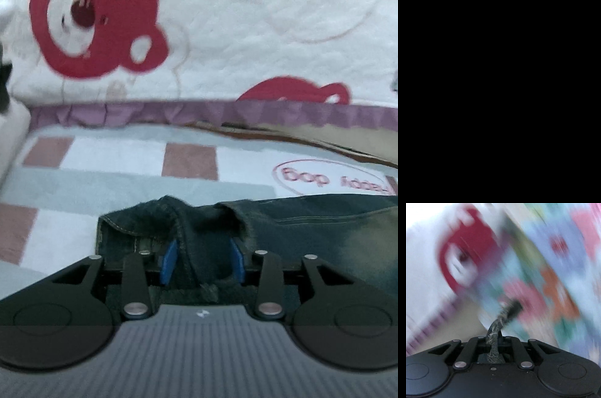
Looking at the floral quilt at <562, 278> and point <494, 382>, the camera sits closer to point <494, 382>.
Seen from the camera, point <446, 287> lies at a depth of 29.4 centimeters.
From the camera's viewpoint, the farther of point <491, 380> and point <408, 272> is point <408, 272>.
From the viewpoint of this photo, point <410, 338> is 32.6 centimeters away.
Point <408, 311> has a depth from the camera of 28.4 centimeters.
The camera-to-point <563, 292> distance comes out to 27.6 centimeters.
